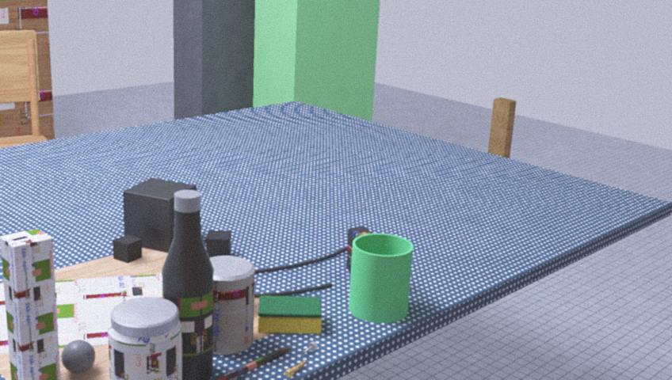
<question>The block at 127,248 from the sponge at 289,314, distance?</question>
<answer>33.9 cm</answer>
<question>Can you tell if the mug at 380,278 is more than 80 cm away from the camera?</question>
<answer>Yes</answer>
<question>What's the z-distance of the sponge at 289,314 from the camera?</question>
<answer>113.8 cm</answer>
<question>Compute the depth of the block at 127,248 in camera coordinates.</question>
<answer>133.5 cm</answer>
